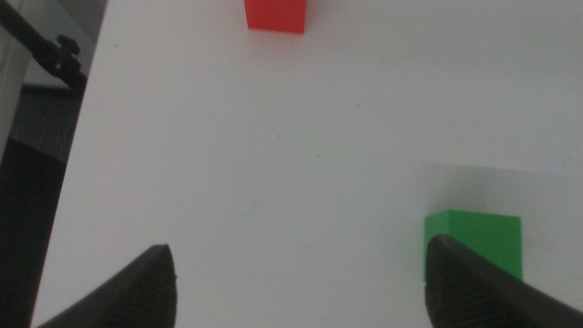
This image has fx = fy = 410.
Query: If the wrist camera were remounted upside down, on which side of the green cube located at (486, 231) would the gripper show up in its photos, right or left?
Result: right
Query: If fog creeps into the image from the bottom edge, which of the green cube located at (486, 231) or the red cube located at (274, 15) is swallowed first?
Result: the green cube
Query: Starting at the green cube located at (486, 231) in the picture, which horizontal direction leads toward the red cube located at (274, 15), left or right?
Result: left
